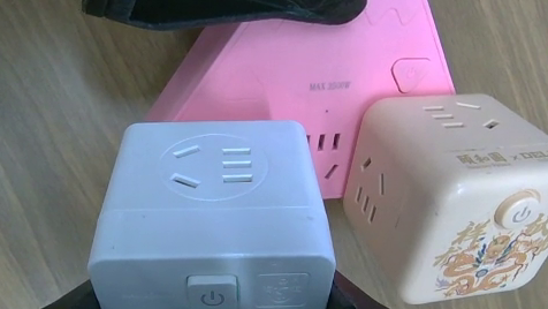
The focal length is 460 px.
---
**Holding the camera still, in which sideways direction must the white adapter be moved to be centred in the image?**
left

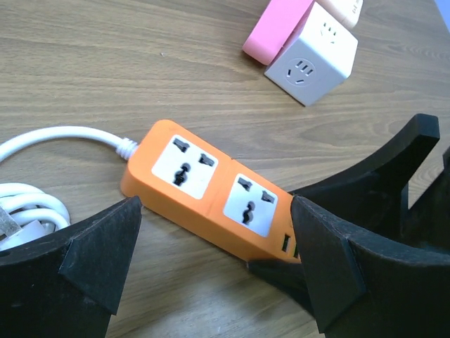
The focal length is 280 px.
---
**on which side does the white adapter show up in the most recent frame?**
right

